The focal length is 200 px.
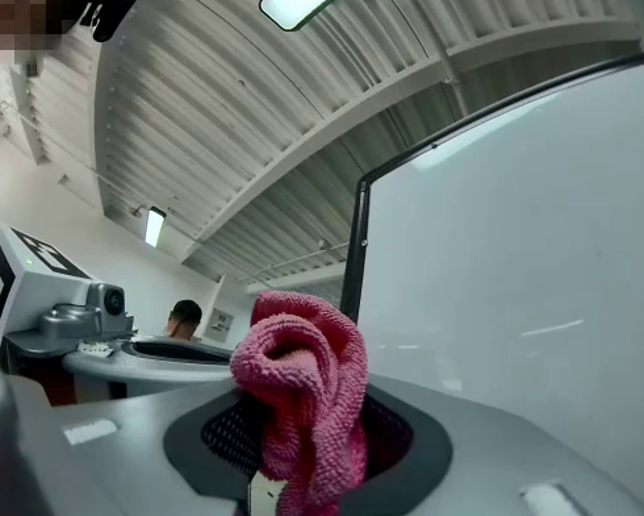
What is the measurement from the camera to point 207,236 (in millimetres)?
2331

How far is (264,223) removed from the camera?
2172 millimetres

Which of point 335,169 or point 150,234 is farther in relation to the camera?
point 150,234

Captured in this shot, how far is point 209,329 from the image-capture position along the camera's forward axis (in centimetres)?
296.9

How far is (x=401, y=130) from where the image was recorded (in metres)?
1.124

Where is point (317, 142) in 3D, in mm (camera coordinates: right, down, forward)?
(-24, -715, 1155)

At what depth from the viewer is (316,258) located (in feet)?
8.330

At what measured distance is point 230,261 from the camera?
10.266 ft

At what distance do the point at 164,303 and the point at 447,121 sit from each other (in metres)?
4.155

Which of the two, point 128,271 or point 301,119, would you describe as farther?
point 128,271

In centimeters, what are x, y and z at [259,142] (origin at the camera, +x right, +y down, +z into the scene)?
(-46.6, -88.6, 138.0)

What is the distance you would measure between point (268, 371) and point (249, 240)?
264.8cm

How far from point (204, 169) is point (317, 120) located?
1.176m

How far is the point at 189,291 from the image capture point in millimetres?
3118

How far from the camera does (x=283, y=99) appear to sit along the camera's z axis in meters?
1.089

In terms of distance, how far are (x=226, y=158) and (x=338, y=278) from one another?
5.784 feet

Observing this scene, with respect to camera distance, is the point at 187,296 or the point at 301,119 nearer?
the point at 301,119
